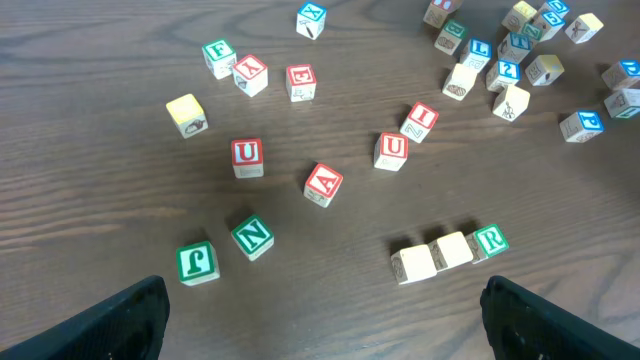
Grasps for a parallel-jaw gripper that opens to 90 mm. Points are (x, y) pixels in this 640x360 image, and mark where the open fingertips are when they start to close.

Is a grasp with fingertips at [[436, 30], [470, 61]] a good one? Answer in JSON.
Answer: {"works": false, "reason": "blocked"}

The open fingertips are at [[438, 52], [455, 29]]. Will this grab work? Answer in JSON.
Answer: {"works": true}

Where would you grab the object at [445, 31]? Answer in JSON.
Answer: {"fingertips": [[435, 53], [469, 38]]}

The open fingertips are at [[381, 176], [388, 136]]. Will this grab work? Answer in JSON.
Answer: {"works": true}

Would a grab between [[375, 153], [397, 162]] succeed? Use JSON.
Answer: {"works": false, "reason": "too_narrow"}

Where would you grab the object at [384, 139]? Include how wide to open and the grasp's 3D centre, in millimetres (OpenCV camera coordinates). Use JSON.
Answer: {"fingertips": [[364, 153], [408, 159]], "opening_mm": 53, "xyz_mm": [75, -28, 377]}

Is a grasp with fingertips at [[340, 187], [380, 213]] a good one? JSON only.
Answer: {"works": false, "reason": "finger_hits_object"}

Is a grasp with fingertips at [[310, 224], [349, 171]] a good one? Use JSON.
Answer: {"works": true}

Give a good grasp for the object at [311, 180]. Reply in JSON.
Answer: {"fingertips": [[300, 177], [342, 203]]}

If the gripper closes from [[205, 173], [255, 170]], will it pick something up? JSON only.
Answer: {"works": false, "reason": "finger_hits_object"}

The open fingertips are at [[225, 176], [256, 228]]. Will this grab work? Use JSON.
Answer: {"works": false, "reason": "slips"}

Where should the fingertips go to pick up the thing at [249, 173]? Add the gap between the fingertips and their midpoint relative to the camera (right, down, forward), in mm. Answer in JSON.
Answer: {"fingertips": [[224, 165], [272, 161]], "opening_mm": 51, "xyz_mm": [-79, -19, 349]}

